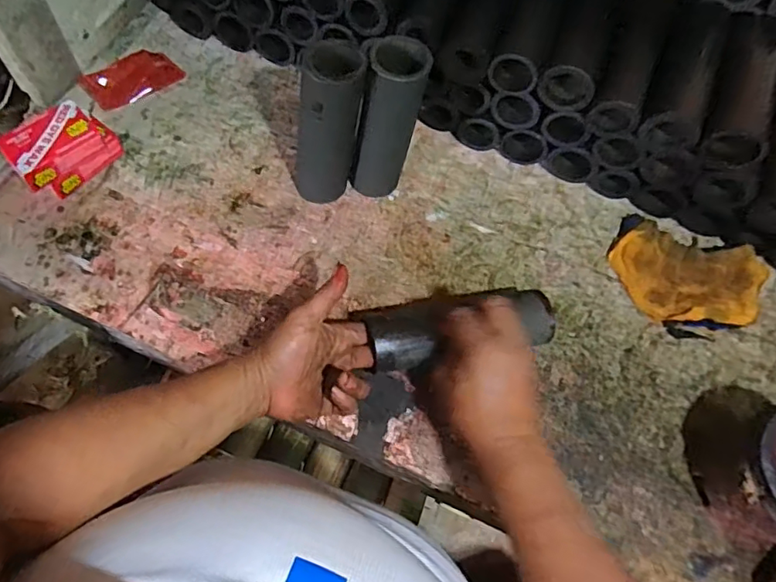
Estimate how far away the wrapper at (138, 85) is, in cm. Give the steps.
Edges: (89, 98), (174, 62)
Real size ≈ 11.5 cm
Apparent size = √((174 - 89)² + (98 - 62)²) = 92 px
Focal length ≈ 550 px
Distance = focal length · real size / apparent size = 550 · 11.5 / 92 = 68.8 cm
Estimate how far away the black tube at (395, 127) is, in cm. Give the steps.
Edges: (403, 36), (380, 198)
Real size ≈ 16.8 cm
Apparent size = √((403 - 380)² + (198 - 36)²) = 164 px
Distance = focal length · real size / apparent size = 550 · 16.8 / 164 = 56.3 cm
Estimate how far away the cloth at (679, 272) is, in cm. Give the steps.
Edges: (606, 256), (761, 299)
Real size ≈ 17.6 cm
Apparent size = √((761 - 606)² + (299 - 256)²) = 161 px
Distance = focal length · real size / apparent size = 550 · 17.6 / 161 = 60.1 cm
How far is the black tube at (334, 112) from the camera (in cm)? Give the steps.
Edges: (336, 39), (323, 204)
Real size ≈ 16.7 cm
Apparent size = √((336 - 323)² + (204 - 39)²) = 166 px
Distance = focal length · real size / apparent size = 550 · 16.7 / 166 = 55.3 cm
